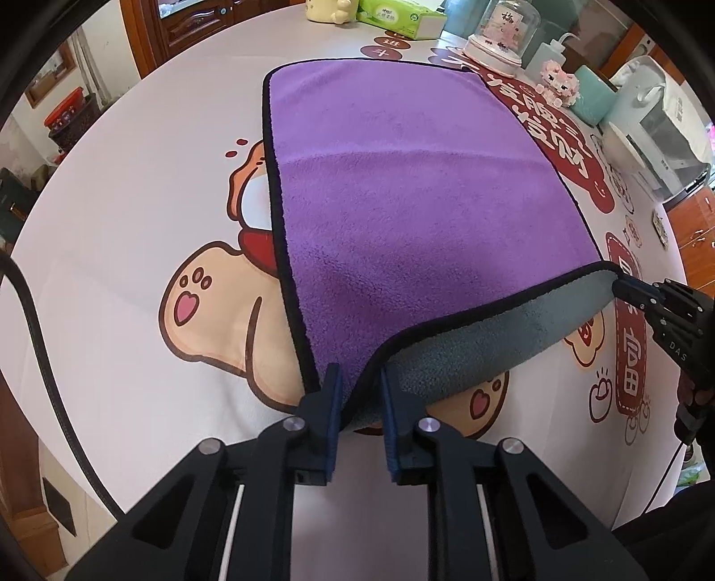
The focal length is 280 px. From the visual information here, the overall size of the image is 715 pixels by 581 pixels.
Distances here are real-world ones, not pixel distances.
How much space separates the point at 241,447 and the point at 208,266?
0.356 feet

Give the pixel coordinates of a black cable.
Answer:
[40,340]

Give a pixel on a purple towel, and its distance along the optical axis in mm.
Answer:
[411,188], 171 mm

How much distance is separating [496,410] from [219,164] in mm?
246

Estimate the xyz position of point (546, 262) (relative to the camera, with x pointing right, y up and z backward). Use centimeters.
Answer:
(14.8, 3.1, -17.4)

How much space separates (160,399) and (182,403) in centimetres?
1.5

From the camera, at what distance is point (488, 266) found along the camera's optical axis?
0.162 meters

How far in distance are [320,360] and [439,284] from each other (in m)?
0.079

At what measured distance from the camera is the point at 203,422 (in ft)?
0.383

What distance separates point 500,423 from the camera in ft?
0.454

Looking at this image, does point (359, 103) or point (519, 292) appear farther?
point (359, 103)

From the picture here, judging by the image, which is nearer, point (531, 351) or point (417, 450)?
point (417, 450)

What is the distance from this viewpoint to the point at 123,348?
0.118 metres

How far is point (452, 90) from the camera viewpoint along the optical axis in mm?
229

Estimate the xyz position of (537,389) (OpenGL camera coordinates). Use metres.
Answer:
(0.121, -0.058, -0.148)

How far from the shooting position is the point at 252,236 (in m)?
0.149

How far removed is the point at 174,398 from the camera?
0.117m

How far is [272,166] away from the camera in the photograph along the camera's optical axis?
16.2 centimetres

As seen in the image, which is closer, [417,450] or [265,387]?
[417,450]
